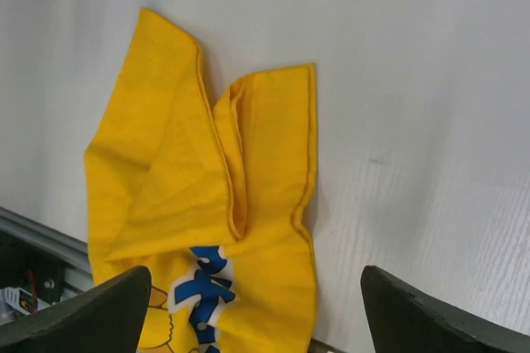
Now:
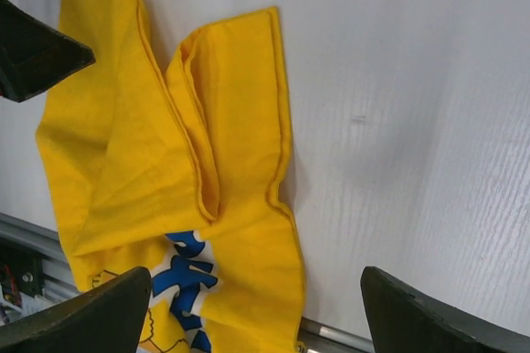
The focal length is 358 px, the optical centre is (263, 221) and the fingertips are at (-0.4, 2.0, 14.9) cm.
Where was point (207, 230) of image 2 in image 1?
[232, 247]
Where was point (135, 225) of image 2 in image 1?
[167, 236]
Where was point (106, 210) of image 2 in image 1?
[142, 222]
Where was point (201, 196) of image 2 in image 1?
[232, 215]
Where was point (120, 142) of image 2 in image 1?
[164, 163]
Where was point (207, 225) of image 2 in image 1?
[234, 241]
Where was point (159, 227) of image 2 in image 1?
[189, 240]
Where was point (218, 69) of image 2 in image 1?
[258, 109]
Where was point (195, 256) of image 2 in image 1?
[217, 272]
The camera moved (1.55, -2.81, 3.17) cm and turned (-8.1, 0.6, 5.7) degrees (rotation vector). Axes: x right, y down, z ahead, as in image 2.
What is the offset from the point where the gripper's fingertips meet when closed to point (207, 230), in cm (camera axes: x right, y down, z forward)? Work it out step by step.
In image 1: (232, 247)
Lens distortion: small
Corrected for the turn = (232, 247) rotated by (8.1, -0.6, -5.7) degrees = (228, 200)
Disparity in y = 200 - 230 = -30 px
Pixels from centre = 200 - 221 = -21 px
Depth = (focal length * move down - pixels from centre * move ahead) / disparity = (358 * (-2.81) - (-21) * 3.17) / (-30) = (-1005.98 - (-66.57)) / (-30) = -939.41 / (-30) = 31.3 cm
Right of the camera = (x - centre x) * depth / focal length = (207 - 263) * 31.3 / 358 = -4.9 cm
Down from the camera = (y - centre y) * depth / focal length = (230 - 221) * 31.3 / 358 = 0.8 cm
Offset = (right, down, depth) - fingertips = (-4.9, 0.8, 31.3) - (-0.4, 2.0, 14.9) = (-4.5, -1.2, 16.4) cm
Would closing now pinch that exact spot? no
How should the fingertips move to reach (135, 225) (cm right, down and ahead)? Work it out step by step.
In image 1: (167, 236)
Lens distortion: small
Corrected for the turn = (167, 236) rotated by (8.1, -0.6, -5.7) degrees = (162, 195)
Disparity in y = 195 - 225 = -30 px
Pixels from centre = 195 - 221 = -26 px
Depth = (focal length * move down - pixels from centre * move ahead) / disparity = (358 * (-2.81) - (-26) * 3.17) / (-30) = (-1005.98 - (-82.42)) / (-30) = -923.56 / (-30) = 30.8 cm
Right of the camera: about -11.2 cm
Down from the camera: about 0.3 cm
Offset = (right, down, depth) - fingertips = (-11.2, 0.3, 30.8) - (-0.4, 2.0, 14.9) = (-10.8, -1.7, 15.9) cm
Would closing now pinch that exact spot? no
